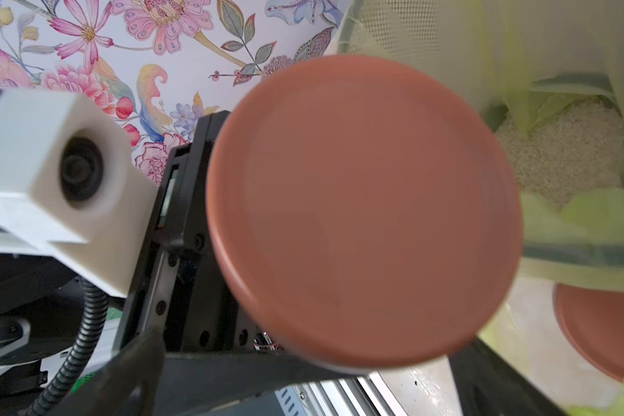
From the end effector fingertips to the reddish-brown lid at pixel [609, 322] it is 9.3 inches.
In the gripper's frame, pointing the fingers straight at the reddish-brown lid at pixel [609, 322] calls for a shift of 8.2 inches right and 3.2 inches down.
